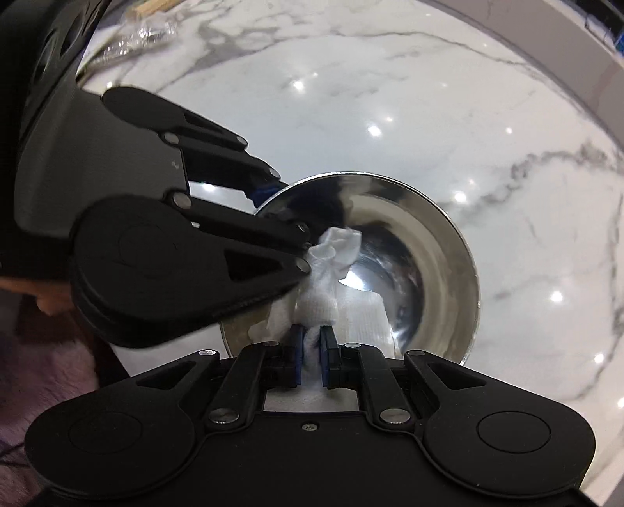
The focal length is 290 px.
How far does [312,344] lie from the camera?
12.2 cm

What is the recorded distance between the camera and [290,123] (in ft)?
0.803

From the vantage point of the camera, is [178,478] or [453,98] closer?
[178,478]

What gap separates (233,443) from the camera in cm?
4.8

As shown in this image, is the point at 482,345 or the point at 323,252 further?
the point at 482,345

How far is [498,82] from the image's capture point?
23.7 centimetres

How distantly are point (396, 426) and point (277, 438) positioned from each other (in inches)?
0.96

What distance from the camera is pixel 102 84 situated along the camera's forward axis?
0.313 m

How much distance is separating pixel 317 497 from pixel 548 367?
25.0 cm

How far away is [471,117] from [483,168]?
2.39 inches

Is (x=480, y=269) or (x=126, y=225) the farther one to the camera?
(x=480, y=269)

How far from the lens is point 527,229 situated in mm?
201

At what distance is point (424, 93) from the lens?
9.45 inches

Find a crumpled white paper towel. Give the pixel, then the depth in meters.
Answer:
[331, 265], 0.144 meters

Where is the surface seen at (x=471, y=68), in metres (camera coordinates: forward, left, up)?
(0.244, -0.187, 0.225)

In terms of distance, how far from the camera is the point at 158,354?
21.6 cm

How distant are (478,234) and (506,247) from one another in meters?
0.029

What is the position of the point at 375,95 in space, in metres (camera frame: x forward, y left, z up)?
(0.244, -0.063, 0.161)

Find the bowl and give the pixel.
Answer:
(424, 249)
